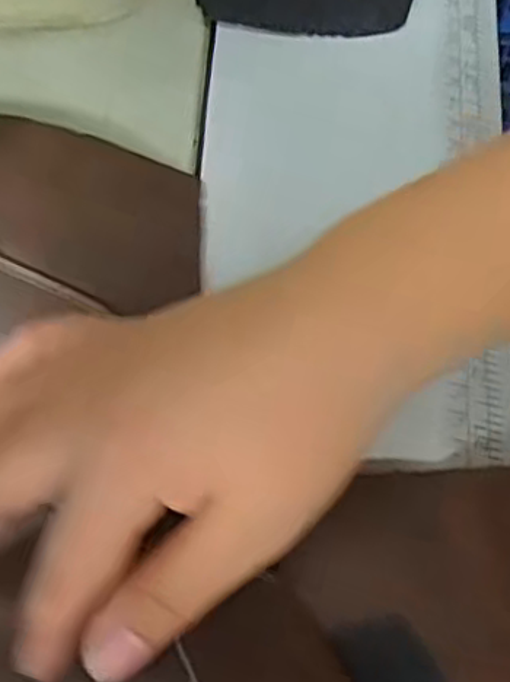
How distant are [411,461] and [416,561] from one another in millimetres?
34

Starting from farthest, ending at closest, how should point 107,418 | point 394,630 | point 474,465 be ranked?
point 474,465 → point 394,630 → point 107,418

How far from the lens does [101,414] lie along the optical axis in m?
0.230

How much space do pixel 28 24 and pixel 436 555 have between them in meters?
0.269

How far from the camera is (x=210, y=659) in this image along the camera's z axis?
9.42 inches

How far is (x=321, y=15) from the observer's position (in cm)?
34.9

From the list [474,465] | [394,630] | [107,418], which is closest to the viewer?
[107,418]

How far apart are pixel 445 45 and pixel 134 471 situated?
229 mm

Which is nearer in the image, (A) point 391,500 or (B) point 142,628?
(B) point 142,628

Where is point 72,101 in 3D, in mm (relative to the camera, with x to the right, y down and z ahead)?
(-75, -99, 347)

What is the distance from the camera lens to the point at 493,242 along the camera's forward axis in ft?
0.781

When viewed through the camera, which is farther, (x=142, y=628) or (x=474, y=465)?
(x=474, y=465)

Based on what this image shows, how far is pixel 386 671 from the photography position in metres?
0.269

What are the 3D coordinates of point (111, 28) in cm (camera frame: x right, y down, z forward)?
(-6.1, -13.2, 35.5)

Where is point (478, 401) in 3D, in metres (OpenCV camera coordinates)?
(0.081, 0.022, 0.314)

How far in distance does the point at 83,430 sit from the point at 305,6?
21.3 centimetres

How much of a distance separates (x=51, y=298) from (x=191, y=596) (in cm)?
12.6

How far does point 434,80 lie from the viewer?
34.6cm

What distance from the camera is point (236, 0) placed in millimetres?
350

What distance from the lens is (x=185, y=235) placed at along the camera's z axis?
0.325 metres

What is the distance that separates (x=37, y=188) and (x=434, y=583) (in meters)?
0.200

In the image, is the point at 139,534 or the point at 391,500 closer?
the point at 139,534

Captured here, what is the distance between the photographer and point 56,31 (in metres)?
0.358
